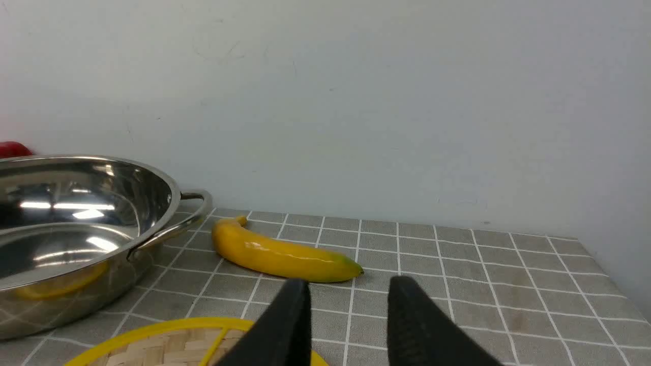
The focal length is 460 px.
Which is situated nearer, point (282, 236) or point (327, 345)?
point (327, 345)

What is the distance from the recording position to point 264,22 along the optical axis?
0.518 meters

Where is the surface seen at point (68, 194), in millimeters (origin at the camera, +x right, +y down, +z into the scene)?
(-306, 4, 533)

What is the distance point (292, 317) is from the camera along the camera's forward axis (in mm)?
94

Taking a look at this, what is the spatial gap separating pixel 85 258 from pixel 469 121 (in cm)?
46.2

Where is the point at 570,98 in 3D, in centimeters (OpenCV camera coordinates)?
(27.1, -10.7, 53.6)

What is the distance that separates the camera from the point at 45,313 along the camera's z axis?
355 millimetres

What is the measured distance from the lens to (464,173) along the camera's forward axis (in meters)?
0.586

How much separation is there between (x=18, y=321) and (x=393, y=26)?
1.457ft

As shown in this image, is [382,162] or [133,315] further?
[382,162]

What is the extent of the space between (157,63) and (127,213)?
178 millimetres

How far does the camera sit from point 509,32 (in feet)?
1.670

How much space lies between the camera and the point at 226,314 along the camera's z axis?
416 mm

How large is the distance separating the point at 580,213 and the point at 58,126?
667 mm

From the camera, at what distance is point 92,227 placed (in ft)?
1.751

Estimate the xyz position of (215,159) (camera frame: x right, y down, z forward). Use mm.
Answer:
(-154, -40, 592)

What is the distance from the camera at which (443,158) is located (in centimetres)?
57.9

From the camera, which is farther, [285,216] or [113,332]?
[285,216]

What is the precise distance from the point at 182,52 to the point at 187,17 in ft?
0.128

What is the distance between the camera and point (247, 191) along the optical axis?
2.000ft

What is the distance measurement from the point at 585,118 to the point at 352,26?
0.294 m
